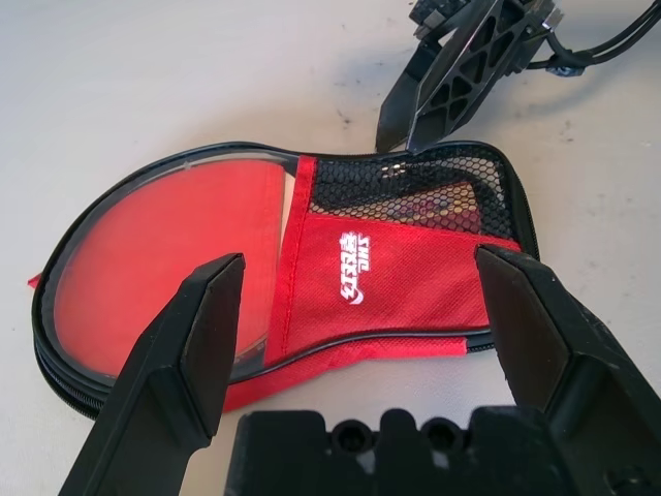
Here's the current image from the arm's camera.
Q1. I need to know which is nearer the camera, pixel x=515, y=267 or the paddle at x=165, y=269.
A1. Pixel x=515, y=267.

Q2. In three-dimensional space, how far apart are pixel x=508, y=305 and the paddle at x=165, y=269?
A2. 19.8 cm.

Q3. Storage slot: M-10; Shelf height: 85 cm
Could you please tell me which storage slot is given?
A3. M-10

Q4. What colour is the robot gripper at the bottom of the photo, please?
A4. It's black.

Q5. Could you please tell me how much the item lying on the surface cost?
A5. Sorry, the photo can't show that.

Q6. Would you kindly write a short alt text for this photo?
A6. A zipped table tennis paddle case lies on a pale surface between robot grippers.

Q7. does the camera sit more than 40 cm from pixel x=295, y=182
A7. No.

